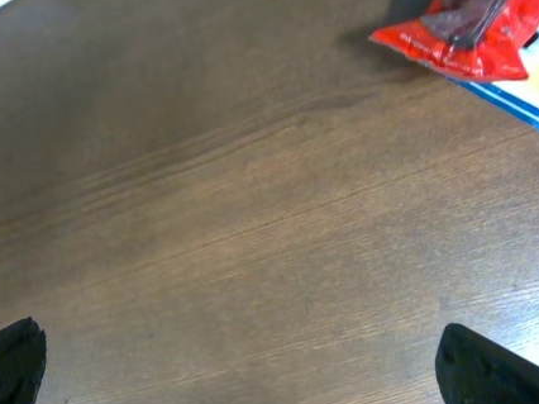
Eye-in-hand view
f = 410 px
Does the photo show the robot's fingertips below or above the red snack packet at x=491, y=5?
Below.
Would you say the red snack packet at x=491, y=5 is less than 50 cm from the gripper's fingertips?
Yes.
